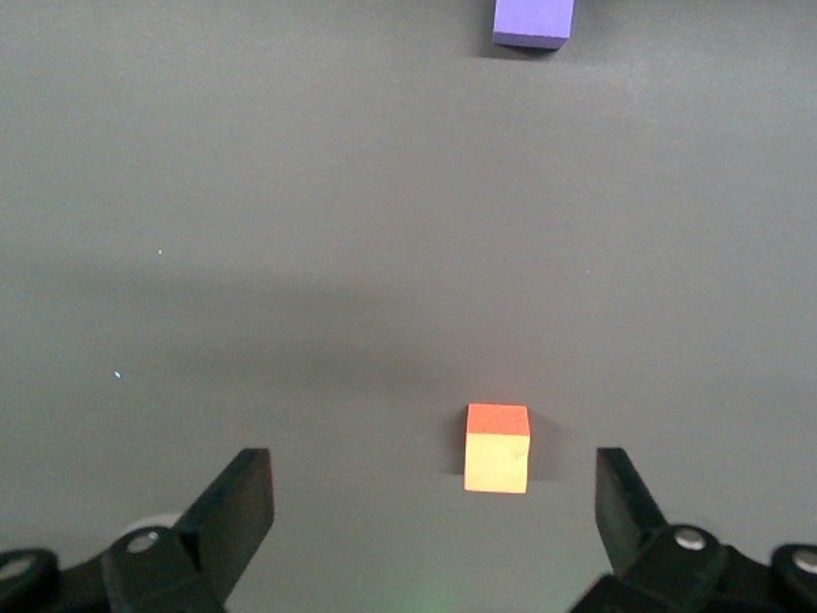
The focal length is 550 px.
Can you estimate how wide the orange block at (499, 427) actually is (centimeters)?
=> 5.8 cm or so.
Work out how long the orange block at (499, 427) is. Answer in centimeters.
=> It comes to about 8.2 cm.
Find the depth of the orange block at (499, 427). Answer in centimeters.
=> Roughly 53.3 cm.
